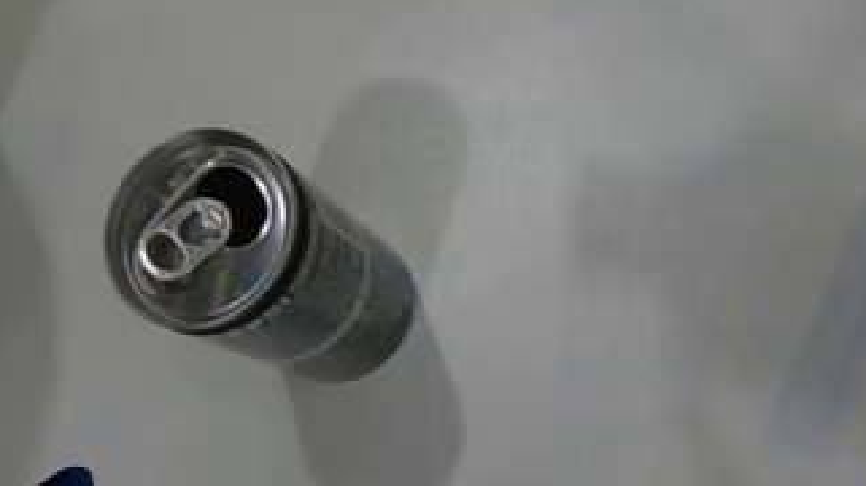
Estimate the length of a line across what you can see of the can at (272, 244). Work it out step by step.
Physical size ≈ 4.6 cm
Opposite edges: (223, 344), (304, 182)
Apparent size = sqrt((304 - 223)^2 + (344 - 182)^2) = 181 px
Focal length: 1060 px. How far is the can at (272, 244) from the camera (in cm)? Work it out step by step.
Distance = focal length * physical size / apparent size = 1060 * 4.6 / 181 = 26.9 cm
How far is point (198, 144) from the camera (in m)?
0.276
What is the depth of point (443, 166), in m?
0.372
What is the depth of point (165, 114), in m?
0.401
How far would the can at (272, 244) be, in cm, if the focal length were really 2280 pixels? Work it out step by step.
Distance = focal length * physical size / apparent size = 2280 * 4.6 / 181 = 57.9 cm
